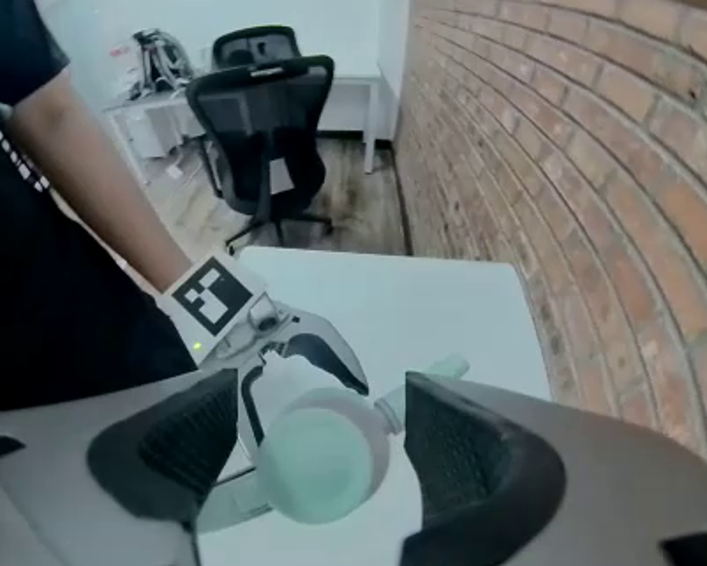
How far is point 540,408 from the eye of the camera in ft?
0.19

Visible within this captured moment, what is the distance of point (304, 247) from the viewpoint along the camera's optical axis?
147.4cm

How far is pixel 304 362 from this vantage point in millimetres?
417

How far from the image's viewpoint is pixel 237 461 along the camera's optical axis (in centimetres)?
32.0

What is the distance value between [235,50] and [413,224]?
1147mm

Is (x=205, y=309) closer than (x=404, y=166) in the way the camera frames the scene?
Yes

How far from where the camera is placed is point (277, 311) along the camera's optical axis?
23.5cm

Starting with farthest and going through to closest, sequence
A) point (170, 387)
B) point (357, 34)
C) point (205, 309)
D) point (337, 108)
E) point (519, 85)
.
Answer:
point (337, 108) > point (357, 34) > point (519, 85) > point (205, 309) > point (170, 387)

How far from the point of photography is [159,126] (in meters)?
1.75

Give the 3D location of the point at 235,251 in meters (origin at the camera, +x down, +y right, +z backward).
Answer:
(-0.178, -0.695, -1.463)

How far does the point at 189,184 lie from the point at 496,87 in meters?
2.12

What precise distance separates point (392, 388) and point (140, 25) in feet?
9.43

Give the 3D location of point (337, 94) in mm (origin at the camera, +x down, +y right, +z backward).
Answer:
(-1530, -95, -1843)

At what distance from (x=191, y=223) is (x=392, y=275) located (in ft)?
5.32

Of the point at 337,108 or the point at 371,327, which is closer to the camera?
the point at 371,327

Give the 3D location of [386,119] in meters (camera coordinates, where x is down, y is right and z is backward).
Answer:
(-1.330, 0.306, -1.939)

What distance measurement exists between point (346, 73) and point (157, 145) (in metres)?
1.82

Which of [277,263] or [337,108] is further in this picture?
[337,108]

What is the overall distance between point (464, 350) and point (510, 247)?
277 mm

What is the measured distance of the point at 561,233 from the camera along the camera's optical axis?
0.41 meters

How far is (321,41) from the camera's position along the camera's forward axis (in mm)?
1461

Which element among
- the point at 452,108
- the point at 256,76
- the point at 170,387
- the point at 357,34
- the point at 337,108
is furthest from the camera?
the point at 337,108

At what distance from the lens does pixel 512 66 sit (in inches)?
18.29
